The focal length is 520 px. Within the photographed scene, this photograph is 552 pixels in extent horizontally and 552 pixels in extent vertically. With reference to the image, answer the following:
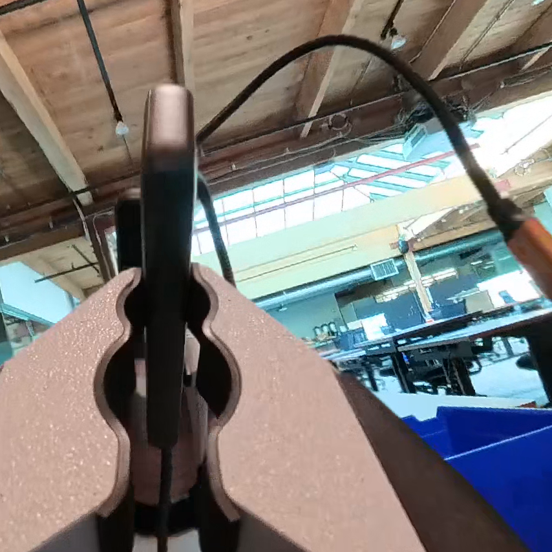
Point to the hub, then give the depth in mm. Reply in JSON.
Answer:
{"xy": [168, 233], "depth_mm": 113}

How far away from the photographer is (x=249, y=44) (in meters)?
4.489

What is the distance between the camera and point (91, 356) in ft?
0.300

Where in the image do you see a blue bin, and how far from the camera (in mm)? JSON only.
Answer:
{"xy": [521, 482], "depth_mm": 391}

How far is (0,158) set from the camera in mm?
4506

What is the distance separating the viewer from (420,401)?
124.8 centimetres

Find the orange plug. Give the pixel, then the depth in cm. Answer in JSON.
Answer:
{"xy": [547, 267], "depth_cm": 22.2}

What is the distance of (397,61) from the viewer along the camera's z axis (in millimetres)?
1445
